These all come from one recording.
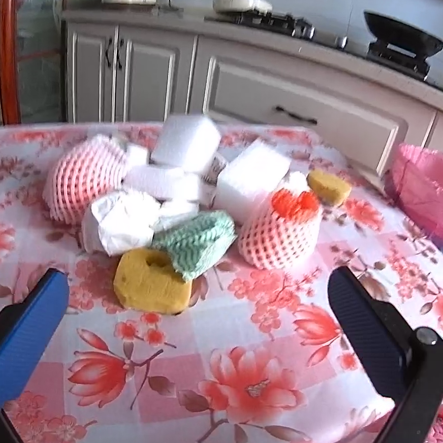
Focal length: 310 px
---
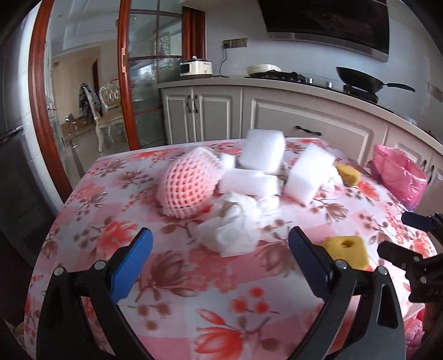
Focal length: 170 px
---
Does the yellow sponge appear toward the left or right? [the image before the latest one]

Left

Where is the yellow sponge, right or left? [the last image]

Right

